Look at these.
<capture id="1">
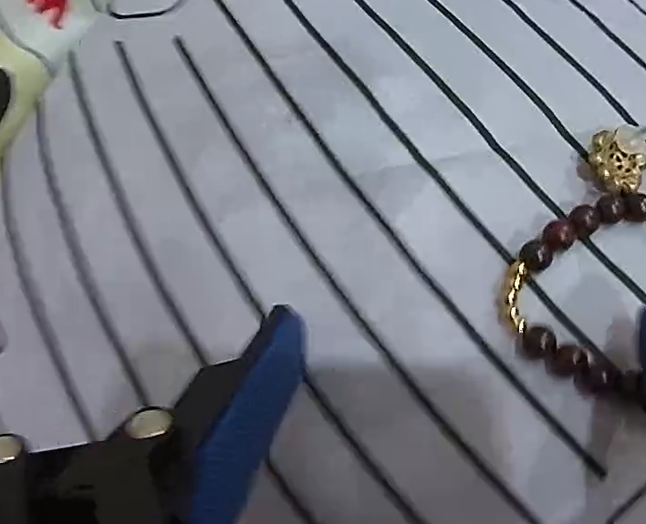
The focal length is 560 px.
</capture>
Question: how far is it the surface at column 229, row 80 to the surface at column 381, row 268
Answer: 7.4 cm

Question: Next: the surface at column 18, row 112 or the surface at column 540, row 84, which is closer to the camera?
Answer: The surface at column 540, row 84

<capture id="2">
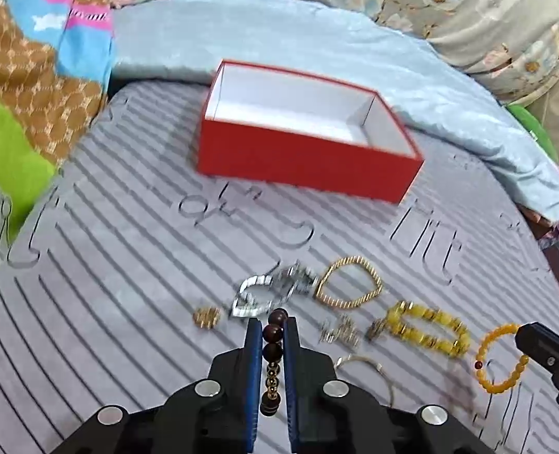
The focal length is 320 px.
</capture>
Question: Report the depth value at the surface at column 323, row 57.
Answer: 58.5 cm

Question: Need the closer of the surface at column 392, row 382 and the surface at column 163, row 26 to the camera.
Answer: The surface at column 392, row 382

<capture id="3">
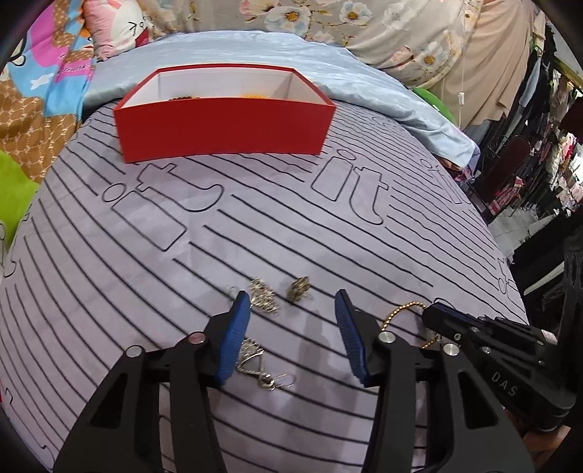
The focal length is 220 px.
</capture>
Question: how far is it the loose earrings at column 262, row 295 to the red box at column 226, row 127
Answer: 15.8 cm

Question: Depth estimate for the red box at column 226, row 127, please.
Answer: 19.3 cm

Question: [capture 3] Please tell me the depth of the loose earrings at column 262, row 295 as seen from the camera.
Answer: 14.4 cm

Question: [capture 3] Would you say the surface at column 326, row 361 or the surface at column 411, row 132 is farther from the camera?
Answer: The surface at column 411, row 132

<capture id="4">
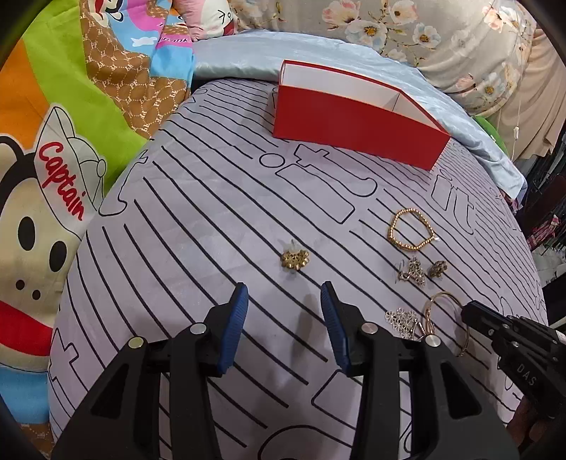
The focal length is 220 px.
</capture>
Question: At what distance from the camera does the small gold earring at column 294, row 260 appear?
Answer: 14.7 cm

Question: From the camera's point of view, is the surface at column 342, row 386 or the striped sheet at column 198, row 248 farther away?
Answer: The striped sheet at column 198, row 248

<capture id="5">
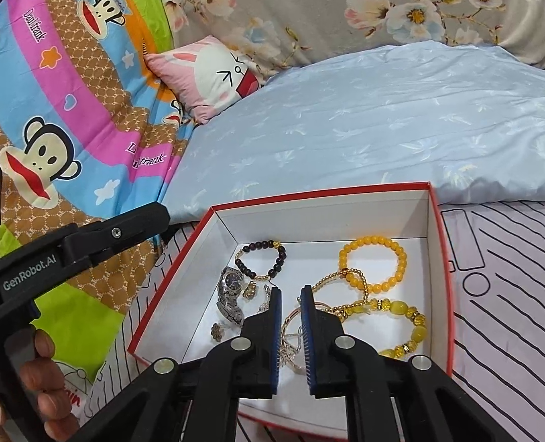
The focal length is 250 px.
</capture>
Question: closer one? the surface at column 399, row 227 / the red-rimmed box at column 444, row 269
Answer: The red-rimmed box at column 444, row 269

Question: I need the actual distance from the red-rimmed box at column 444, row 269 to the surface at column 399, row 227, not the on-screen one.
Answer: 9.4 cm

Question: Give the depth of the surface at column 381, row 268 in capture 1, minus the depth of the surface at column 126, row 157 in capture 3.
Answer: -4.5 cm

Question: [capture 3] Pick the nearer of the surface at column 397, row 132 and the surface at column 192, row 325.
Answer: The surface at column 192, row 325

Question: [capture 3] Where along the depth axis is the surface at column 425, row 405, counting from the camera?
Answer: 11.0 cm

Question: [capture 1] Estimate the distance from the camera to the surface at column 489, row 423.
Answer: 11.7 cm

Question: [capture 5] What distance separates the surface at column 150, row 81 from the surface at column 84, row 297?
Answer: 70.8 cm

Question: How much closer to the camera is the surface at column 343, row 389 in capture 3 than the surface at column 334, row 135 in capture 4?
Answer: 11.2 cm

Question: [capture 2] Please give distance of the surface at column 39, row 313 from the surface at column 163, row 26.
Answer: 61.4 cm

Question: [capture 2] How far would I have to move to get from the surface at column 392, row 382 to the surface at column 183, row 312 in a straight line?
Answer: 16.3 cm

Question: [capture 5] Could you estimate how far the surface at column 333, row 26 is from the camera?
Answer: 69.0 cm

